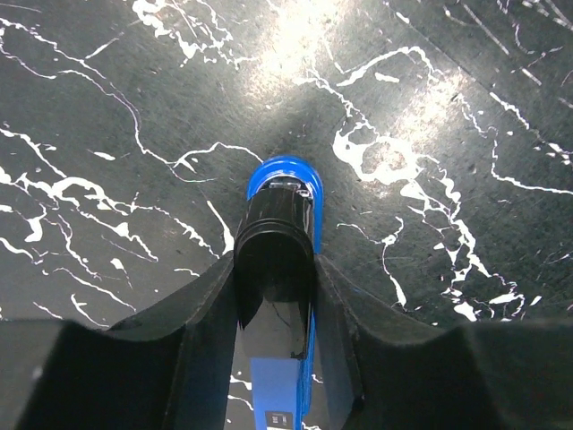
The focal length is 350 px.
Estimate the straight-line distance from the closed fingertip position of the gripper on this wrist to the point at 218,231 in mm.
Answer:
47

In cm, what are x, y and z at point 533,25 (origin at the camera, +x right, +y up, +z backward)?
(10.7, 8.1, -14.6)

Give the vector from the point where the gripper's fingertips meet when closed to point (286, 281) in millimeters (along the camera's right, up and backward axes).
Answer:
(4, -4, 25)

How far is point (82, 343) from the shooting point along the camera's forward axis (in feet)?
0.120

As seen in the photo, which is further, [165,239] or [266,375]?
[165,239]

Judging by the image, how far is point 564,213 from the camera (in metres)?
0.169

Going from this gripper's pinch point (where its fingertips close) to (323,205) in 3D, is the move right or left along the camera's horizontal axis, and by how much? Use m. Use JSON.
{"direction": "right", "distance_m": 0.024}

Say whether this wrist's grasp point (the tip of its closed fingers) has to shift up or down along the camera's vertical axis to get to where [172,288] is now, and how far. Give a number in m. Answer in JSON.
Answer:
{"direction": "down", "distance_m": 0.022}

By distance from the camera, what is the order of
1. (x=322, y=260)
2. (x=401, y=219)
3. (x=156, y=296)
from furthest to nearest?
(x=156, y=296) > (x=401, y=219) > (x=322, y=260)

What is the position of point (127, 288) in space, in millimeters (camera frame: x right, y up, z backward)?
(-86, -40, -198)

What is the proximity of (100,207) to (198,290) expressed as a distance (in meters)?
0.115

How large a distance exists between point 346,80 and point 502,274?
128mm

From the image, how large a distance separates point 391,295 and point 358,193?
2.37 inches

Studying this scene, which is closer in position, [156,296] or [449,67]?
[449,67]

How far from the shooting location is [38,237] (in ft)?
0.630

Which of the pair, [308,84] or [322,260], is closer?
[322,260]

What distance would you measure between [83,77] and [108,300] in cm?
12.0

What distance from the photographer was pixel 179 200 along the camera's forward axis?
0.180m

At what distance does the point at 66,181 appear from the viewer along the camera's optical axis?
0.181 m

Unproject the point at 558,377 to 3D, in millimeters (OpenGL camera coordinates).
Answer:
(25, -14, -31)

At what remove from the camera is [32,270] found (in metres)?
0.198

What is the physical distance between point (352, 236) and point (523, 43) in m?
0.112

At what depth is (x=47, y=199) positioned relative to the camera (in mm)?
185

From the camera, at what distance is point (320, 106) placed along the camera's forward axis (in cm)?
16.2

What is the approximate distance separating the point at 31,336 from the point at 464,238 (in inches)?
7.29

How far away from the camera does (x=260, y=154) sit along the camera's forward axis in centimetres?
17.0

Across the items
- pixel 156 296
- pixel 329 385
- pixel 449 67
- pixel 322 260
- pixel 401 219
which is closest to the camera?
pixel 329 385
